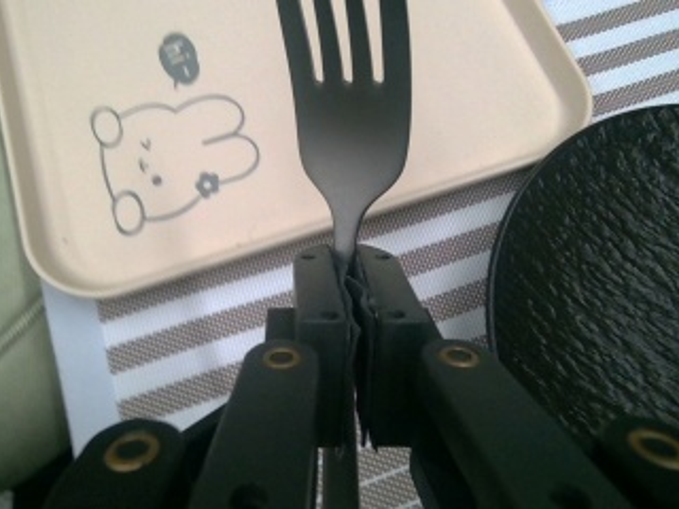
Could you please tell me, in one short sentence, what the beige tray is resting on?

The beige tray is resting on a striped mat.

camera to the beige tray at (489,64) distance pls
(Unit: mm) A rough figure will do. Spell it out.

two hundred forty-three millimetres

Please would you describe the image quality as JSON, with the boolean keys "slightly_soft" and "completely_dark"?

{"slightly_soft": true, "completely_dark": false}

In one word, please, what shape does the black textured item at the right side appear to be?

Round

